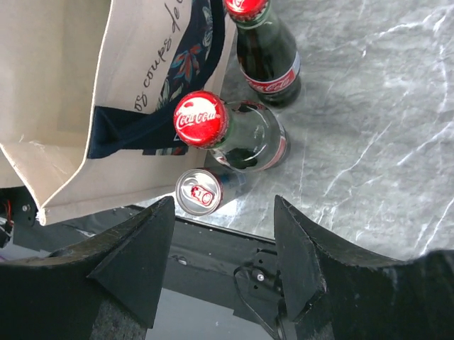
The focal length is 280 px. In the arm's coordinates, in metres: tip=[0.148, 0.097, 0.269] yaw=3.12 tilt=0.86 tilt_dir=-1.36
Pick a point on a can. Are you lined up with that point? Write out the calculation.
Can: pixel (201, 193)
Spot straight below the gripper: (277, 173)
Offset right in the image ≈ -0.065 m
Offset up in the image ≈ -0.013 m
Image right, in the arm's axes = (cos(yaw), sin(yaw)) = (cos(3.12), sin(3.12)) = (-1.000, 0.022)
Image up, in the arm's axes = (-sin(yaw), cos(yaw)) = (-0.022, -1.000)
Move = offset right × image right + offset up × image up = -0.065 × (-1.000, 0.022) + (-0.013) × (-0.022, -1.000) = (0.065, 0.012) m
Goal = tip + move = (0.148, 0.097) + (0.065, 0.012) = (0.213, 0.109) m
Length of the move = √(0.065² + 0.012²) = 0.066 m
Lined up (within 0.02 m)? 0.066 ≥ 0.02, so no
